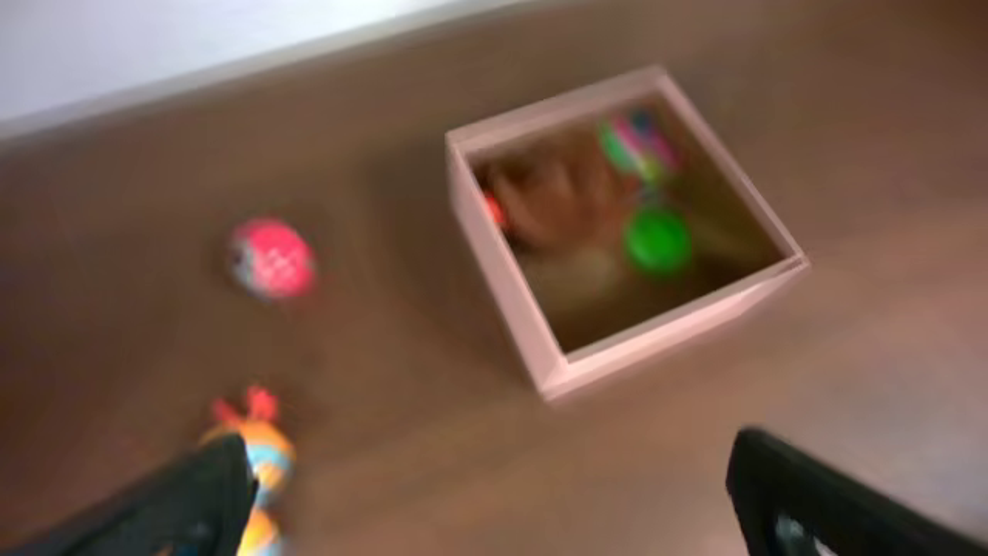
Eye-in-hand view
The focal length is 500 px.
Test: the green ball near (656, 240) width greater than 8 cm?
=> no
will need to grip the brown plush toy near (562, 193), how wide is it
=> 9.4 cm
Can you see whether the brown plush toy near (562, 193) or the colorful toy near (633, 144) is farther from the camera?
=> the colorful toy
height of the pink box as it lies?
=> 10.1 cm
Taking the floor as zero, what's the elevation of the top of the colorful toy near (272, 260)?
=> 5.6 cm
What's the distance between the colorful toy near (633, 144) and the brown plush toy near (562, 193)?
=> 10.6 cm
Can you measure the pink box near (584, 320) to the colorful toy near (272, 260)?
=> 25.6 cm
